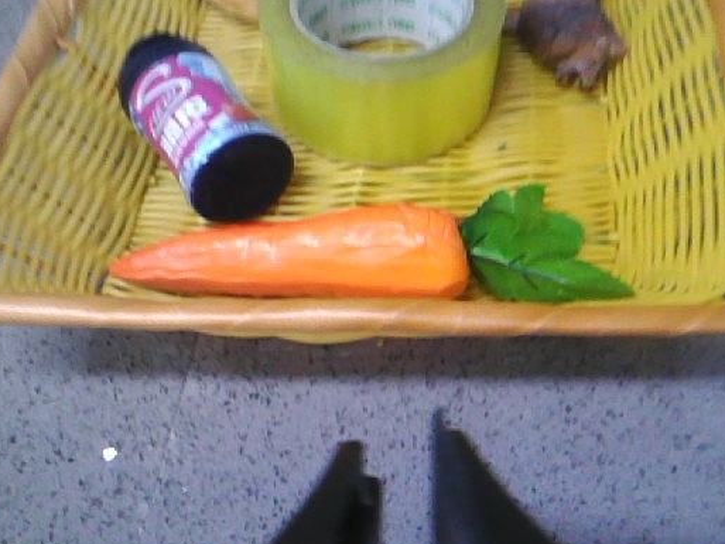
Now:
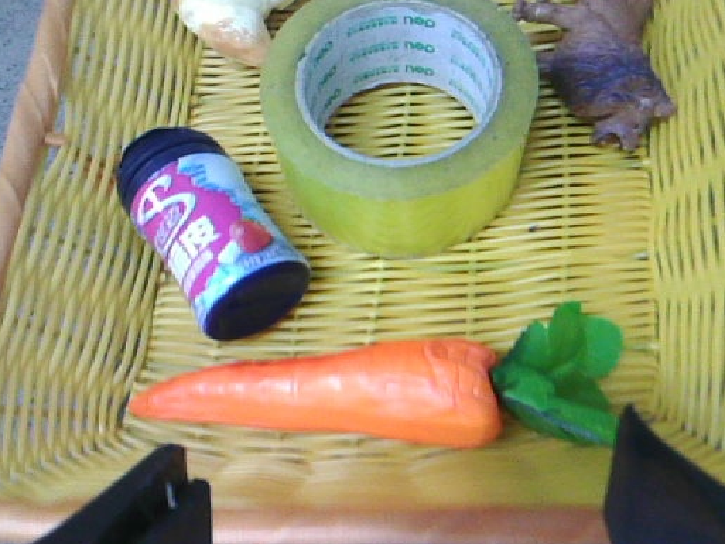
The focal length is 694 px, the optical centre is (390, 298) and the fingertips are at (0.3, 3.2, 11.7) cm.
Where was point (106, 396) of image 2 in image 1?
[89, 263]
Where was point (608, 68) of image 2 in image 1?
[568, 12]
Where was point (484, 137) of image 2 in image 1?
[457, 44]
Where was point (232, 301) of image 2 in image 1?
[219, 166]
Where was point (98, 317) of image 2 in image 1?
[88, 193]
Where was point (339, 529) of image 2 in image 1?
[309, 312]
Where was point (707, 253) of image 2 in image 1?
[658, 147]
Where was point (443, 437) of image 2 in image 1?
[412, 281]
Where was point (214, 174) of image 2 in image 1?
[210, 68]
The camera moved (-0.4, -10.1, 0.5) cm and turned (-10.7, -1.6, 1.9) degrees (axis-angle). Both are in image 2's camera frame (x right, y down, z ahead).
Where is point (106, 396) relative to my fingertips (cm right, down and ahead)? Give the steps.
Match in image 1: (89, 263)
Lens distortion: small
Corrected for the turn = (89, 263) rotated by (10.7, 1.6, -1.9) degrees = (101, 141)
Shift in y = 141 - 396 = -255 px
Pixels from centre = 141 - 298 = -157 px
Depth = (focal length * move down - pixels from centre * move ahead) / shift = (694 * (-10.1) - (-157) * 0.5) / (-255) = (-7009.4 - (-78.5)) / (-255) = -6930.9 / (-255) = 27.2 cm
Right of the camera = (x - centre x) * depth / focal length = (106 - 390) * 27.2 / 694 = -11.1 cm
Down from the camera = (y - centre y) * depth / focal length = (396 - 298) * 27.2 / 694 = 3.8 cm
From the fingertips = (right, down, depth) - fingertips = (-11.1, 3.8, 27.2) - (0.3, 3.2, 11.7) = (-11.4, 0.6, 15.5) cm
Between the fingers? no
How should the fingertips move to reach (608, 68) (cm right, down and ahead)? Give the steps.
Match in image 1: (568, 12)
Lens distortion: small
Corrected for the turn = (568, 12) rotated by (10.7, 1.6, -1.9) degrees = (596, -165)
Shift in y = -165 - 68 = -233 px
Pixels from centre = -165 - 298 = -463 px
Depth = (focal length * move down - pixels from centre * move ahead) / shift = (694 * (-10.1) - (-463) * 0.5) / (-233) = (-7009.4 - (-231.5)) / (-233) = -6777.9 / (-233) = 29.1 cm
Right of the camera = (x - centre x) * depth / focal length = (608 - 390) * 29.1 / 694 = 9.1 cm
Down from the camera = (y - centre y) * depth / focal length = (68 - 298) * 29.1 / 694 = -9.6 cm
From the fingertips = (right, down, depth) - fingertips = (9.1, -9.6, 29.1) - (0.3, 3.2, 11.7) = (8.8, -12.8, 17.4) cm
Between the fingers? no
